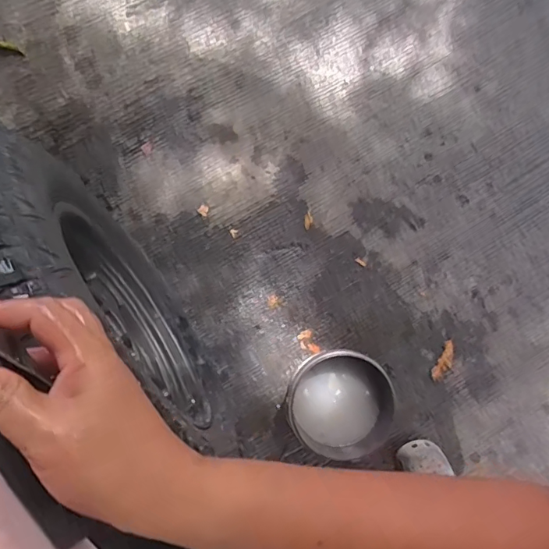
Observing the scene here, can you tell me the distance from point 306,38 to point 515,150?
0.667 m

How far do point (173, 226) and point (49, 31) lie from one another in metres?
0.622

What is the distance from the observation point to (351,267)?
126.3 cm

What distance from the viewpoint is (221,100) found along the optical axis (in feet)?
4.153

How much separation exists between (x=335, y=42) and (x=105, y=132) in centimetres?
68.1

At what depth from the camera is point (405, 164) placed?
127.6 centimetres

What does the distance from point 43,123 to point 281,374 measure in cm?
92.1

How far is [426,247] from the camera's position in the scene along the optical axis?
4.175 ft

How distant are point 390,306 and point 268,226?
0.391 meters

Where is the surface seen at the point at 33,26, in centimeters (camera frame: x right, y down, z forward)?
(-64.8, -66.5, 124.7)

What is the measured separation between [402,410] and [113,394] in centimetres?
112.5

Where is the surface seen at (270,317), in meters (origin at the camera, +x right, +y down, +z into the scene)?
(-0.009, 0.115, 1.231)

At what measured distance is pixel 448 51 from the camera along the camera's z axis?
1.309 m

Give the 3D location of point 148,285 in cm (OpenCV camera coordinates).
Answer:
(-29.1, 2.4, 107.4)

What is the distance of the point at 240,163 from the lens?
126.0 cm

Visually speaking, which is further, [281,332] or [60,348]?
[281,332]

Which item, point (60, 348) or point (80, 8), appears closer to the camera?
point (60, 348)

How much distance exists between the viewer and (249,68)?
1.279m

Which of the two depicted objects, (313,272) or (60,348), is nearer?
(60,348)

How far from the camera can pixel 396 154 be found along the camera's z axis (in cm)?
127.4

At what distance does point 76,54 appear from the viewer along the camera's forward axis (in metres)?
1.246
